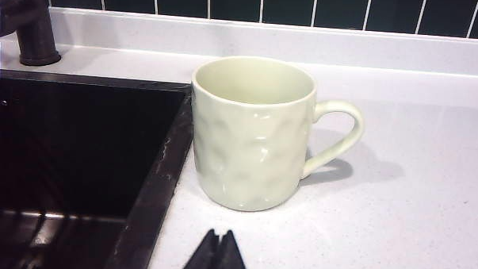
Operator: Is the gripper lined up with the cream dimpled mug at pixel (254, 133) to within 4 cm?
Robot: no
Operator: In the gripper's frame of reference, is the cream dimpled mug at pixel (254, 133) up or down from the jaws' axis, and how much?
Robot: down 5.9 cm
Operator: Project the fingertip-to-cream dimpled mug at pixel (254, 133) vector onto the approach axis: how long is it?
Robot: about 13.0 cm
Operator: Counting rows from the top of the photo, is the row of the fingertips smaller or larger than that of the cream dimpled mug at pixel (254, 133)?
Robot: larger
